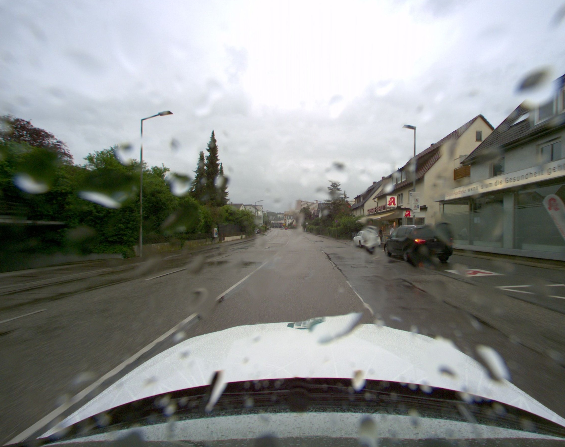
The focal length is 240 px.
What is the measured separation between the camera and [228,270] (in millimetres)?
9827

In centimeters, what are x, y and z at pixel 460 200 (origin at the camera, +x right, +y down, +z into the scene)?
(1145, -142, 1472)

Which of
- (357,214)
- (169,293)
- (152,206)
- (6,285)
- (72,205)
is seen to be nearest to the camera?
(169,293)

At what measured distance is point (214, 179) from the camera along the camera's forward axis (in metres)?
37.5

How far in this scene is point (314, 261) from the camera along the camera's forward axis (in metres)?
11.9

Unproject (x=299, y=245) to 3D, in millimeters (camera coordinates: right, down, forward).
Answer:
(1899, 2225, 24882)

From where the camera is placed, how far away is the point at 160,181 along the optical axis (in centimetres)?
1940

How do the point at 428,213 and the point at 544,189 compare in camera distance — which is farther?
the point at 428,213

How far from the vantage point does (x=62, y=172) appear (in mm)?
15604

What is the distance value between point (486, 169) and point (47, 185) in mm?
25344

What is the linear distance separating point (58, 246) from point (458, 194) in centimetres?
2267

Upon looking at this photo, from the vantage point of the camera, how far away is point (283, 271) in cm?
908

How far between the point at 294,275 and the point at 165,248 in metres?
14.0

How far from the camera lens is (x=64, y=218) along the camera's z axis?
1514 cm

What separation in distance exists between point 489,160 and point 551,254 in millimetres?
7962

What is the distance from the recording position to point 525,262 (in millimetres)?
8517

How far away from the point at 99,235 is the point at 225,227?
22.4 metres

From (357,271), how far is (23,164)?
19.1 meters

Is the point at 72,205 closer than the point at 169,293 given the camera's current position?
No

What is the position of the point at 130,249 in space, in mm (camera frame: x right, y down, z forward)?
(-8991, 1556, 15449)

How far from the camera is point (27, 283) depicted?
8188 millimetres

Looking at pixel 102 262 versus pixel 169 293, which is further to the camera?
pixel 102 262

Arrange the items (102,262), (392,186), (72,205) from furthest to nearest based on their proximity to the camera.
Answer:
(392,186), (102,262), (72,205)
